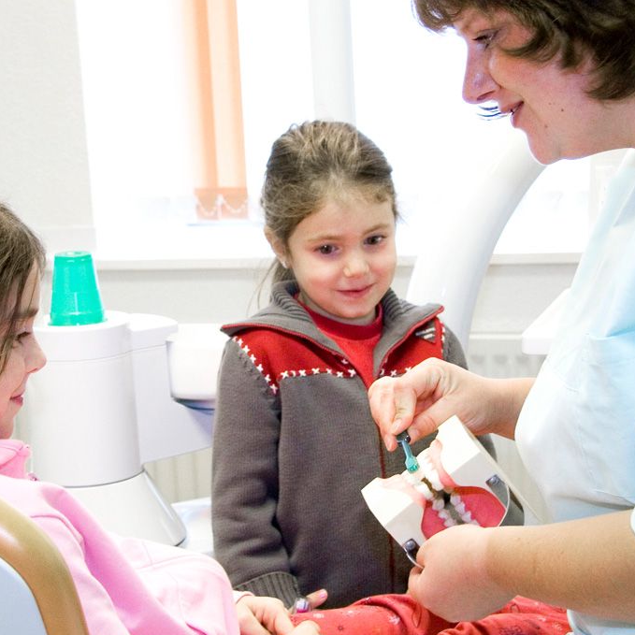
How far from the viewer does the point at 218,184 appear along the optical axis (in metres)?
2.44

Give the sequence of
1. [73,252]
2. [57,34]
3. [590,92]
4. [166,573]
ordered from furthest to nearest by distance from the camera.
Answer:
[57,34] > [73,252] > [166,573] > [590,92]

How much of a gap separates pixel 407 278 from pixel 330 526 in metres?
1.00

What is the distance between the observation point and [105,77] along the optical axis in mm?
2461

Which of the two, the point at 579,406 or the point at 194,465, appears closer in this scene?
the point at 579,406

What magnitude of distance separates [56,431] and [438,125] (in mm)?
1320

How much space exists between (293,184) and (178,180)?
1.13 m

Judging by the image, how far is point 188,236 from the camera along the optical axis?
253 centimetres

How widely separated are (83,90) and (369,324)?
3.82 feet

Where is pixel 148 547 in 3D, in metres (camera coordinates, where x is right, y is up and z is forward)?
(-0.18, -0.24, 1.05)

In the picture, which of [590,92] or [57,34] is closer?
[590,92]

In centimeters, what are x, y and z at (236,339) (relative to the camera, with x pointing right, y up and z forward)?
(-11, -3, 137)

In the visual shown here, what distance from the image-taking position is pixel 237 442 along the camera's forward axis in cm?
132

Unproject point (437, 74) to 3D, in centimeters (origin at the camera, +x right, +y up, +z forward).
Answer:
(28, 57, 232)

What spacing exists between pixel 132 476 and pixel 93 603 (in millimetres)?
665

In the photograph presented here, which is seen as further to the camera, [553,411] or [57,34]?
[57,34]

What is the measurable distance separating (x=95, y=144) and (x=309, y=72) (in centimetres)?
55

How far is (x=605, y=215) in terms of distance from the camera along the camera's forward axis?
99 cm

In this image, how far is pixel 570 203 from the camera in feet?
7.79

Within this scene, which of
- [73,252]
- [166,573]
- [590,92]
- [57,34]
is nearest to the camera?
[590,92]

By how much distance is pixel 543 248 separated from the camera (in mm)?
2191

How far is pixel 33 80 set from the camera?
2.29 m

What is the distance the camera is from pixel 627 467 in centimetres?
81
